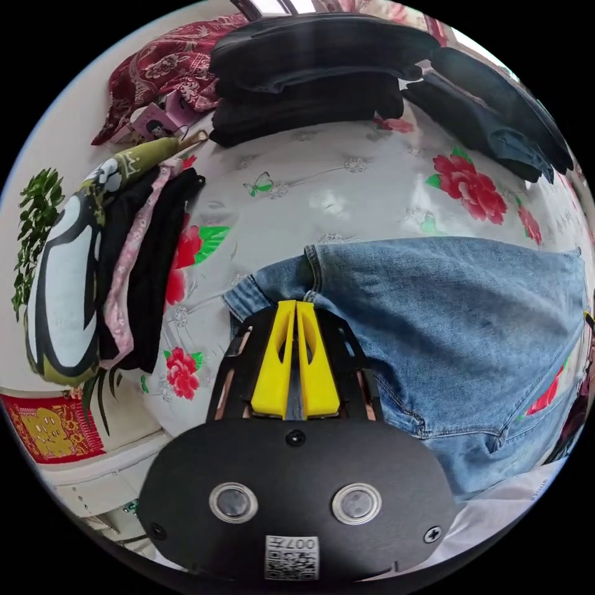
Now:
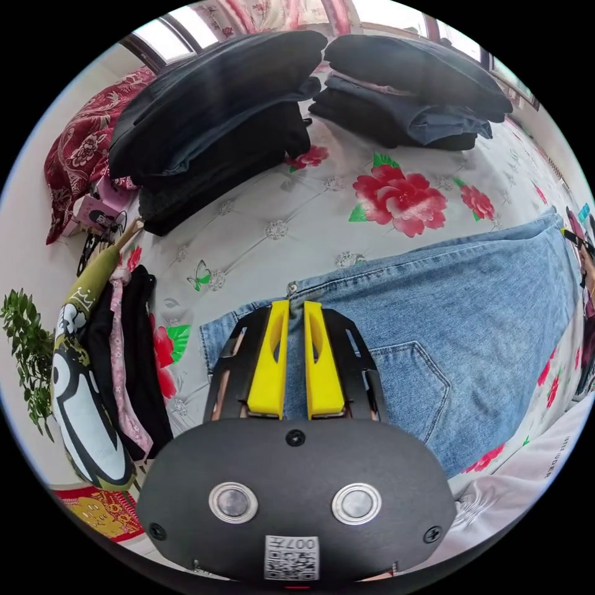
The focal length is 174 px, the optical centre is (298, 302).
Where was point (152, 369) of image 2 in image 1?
[166, 268]
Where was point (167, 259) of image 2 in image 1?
[225, 167]
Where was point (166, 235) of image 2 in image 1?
[231, 148]
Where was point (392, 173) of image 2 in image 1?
[466, 166]
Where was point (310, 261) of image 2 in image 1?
[383, 199]
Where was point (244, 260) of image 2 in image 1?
[315, 179]
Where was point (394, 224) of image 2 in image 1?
[462, 202]
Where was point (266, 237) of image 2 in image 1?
[343, 167]
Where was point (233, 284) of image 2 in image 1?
[297, 196]
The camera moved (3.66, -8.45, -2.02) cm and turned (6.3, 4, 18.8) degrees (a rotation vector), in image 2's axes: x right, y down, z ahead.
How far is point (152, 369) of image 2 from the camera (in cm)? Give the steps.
In image 1: (166, 268)
Lens distortion: too large to triangulate
Depth by eye ≈ 24.9 cm
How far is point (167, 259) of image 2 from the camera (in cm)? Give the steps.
In image 1: (225, 167)
Lens distortion: too large to triangulate
Depth by eye ≈ 29.8 cm
